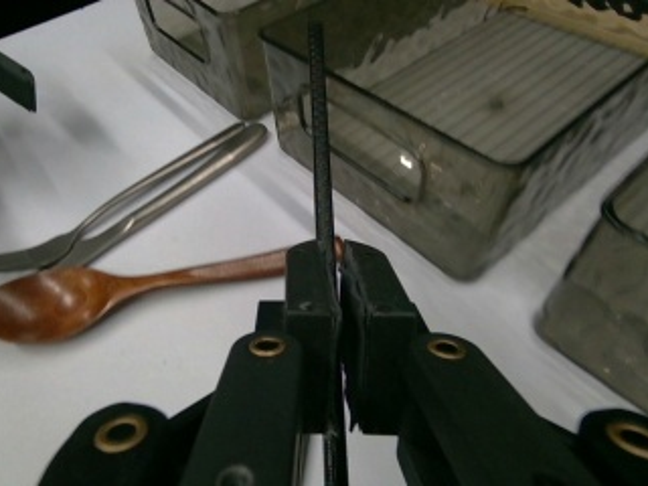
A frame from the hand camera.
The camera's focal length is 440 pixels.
Q1. What distance separates pixel (570, 207) from the camera (inches)? Roughly is fine. Tell me briefly.
A1. Somewhere near 10 inches.

Q2. What's farther from the viewpoint: pixel (63, 359) or pixel (171, 217)? Answer in a sentence.
A2. Pixel (171, 217) is farther.

Q3. What distance is pixel (17, 389) from the camera at (inches)? Roughly is fine. Tell me briefly.
A3. Around 8 inches.

Q4. Kindly provide the distance between pixel (106, 144) and pixel (21, 448). [inches] Roughly is fine. Tell me briefly.
A4. 8 inches

Q5. in the picture how much farther away pixel (106, 144) is than pixel (21, 448)
[inches] Roughly is fine. Tell me briefly.
A5. Something like 5 inches.

Q6. Camera distance of pixel (426, 126) (inches)? Roughly is fine. Tell me briefly.
A6. Approximately 7 inches.

